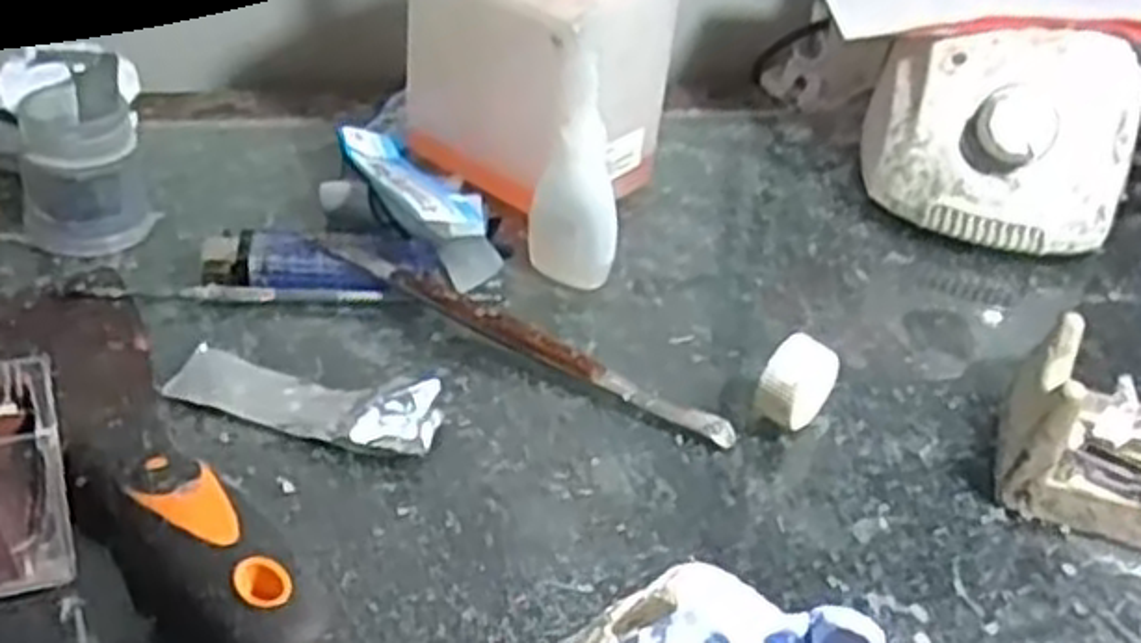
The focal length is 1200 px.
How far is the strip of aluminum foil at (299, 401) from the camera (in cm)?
37.6
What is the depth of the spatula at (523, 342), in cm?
41.5
